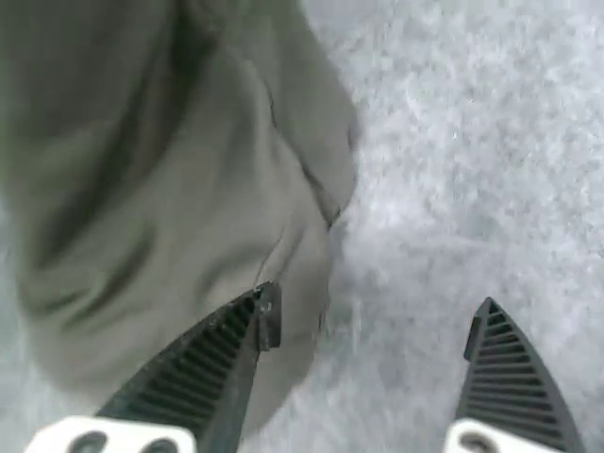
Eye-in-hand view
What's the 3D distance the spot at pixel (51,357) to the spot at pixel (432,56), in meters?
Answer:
0.201 meters
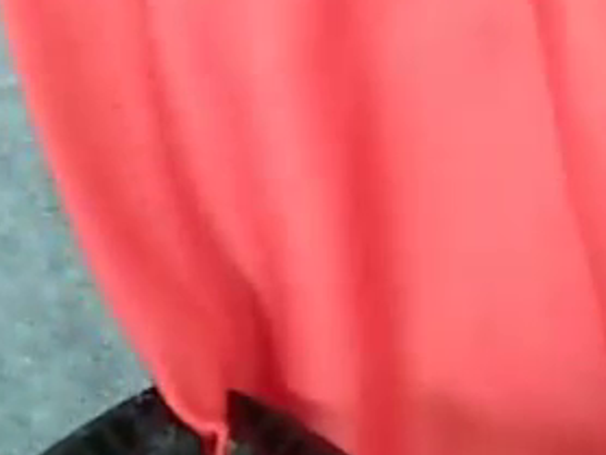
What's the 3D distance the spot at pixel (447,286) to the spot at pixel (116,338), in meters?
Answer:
0.047 meters
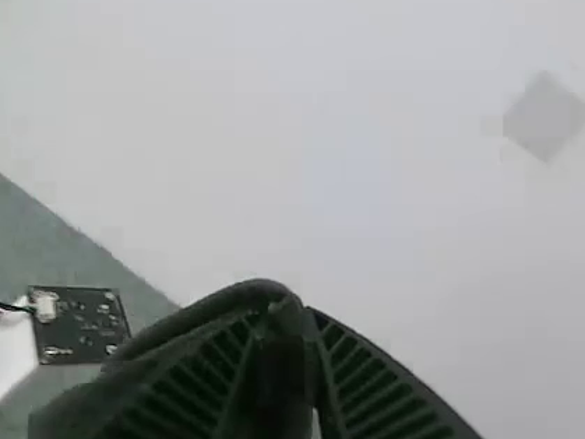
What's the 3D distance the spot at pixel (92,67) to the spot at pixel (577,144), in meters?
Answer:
0.470 meters
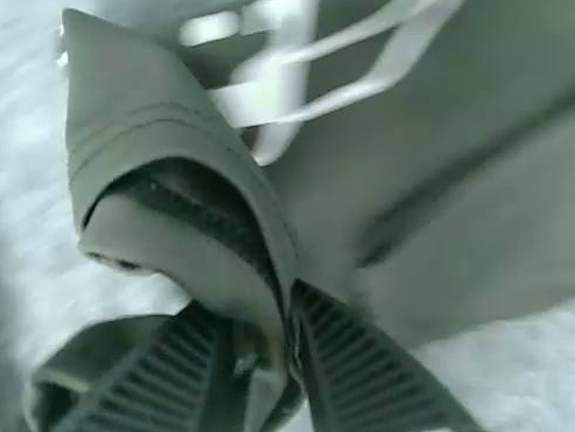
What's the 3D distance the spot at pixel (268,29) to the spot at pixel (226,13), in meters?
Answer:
0.017 meters
